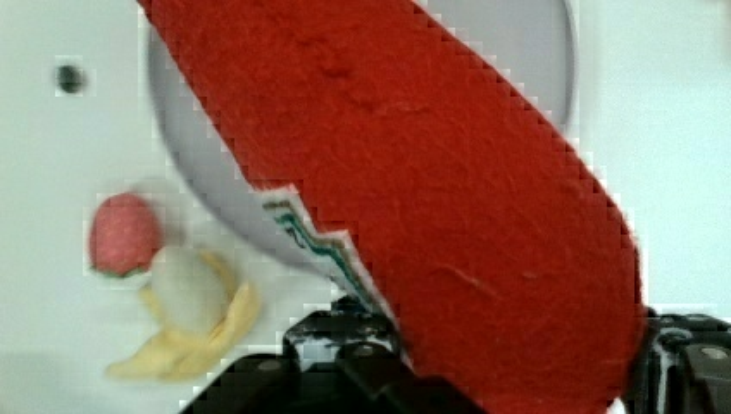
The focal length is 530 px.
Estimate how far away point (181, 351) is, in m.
0.29
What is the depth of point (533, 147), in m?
0.11
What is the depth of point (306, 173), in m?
0.12
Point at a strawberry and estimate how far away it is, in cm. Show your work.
Location: (124, 237)
Opposite edges: (124, 194), (124, 275)
Size in the image = 275 − 194 = 81 px
True size ≈ 4.5 cm
Depth = focal length × true size / size in the image = 530 × 4.5 / 81 = 29.4 cm
